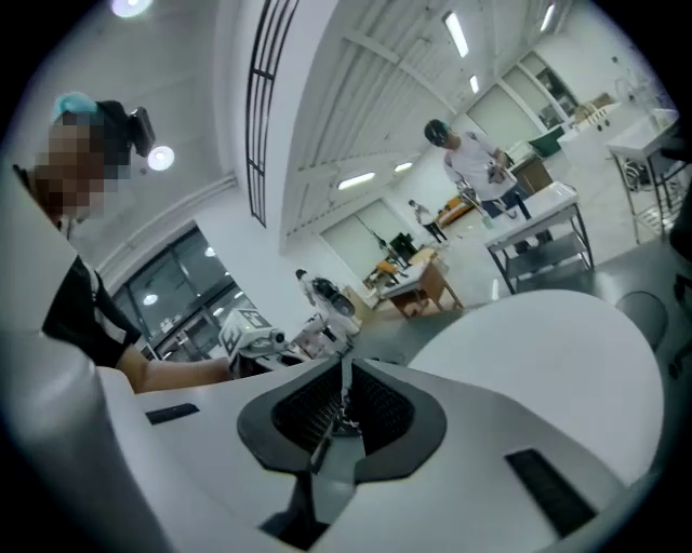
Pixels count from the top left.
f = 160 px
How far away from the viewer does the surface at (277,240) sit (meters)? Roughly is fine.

3.16 meters

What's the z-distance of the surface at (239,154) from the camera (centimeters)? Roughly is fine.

251 centimeters

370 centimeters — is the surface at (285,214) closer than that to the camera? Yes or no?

yes

